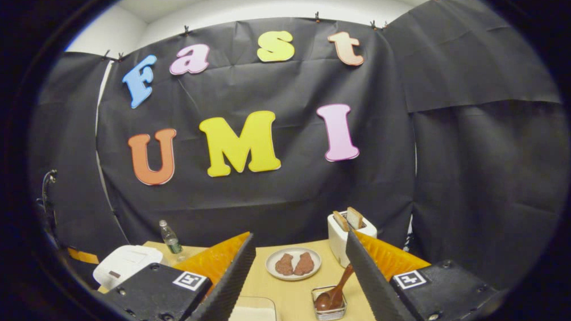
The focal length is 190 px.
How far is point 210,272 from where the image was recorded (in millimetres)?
78

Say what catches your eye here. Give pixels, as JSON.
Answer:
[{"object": "chopstick holder", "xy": [329, 303]}, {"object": "wall", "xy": [471, 154]}]

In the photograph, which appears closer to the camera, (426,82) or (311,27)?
(426,82)

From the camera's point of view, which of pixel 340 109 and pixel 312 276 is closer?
pixel 312 276

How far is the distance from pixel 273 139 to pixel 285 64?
0.46 meters

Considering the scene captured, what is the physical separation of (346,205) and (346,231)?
1.184 ft

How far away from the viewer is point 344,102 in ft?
2.84

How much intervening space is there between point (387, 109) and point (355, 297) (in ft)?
3.27

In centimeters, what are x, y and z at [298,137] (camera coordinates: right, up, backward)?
(6.2, 12.1, -85.6)

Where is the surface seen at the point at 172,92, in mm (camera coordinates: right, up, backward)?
(-588, 394, -745)

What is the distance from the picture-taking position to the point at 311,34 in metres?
0.84

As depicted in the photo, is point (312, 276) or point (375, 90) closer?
point (312, 276)

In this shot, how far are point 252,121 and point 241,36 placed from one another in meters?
0.60

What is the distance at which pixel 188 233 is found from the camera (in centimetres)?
79.5

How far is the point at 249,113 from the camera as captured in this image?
0.82 meters

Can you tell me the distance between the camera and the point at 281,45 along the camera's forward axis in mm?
827

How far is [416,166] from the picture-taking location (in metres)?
0.86

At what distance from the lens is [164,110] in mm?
746
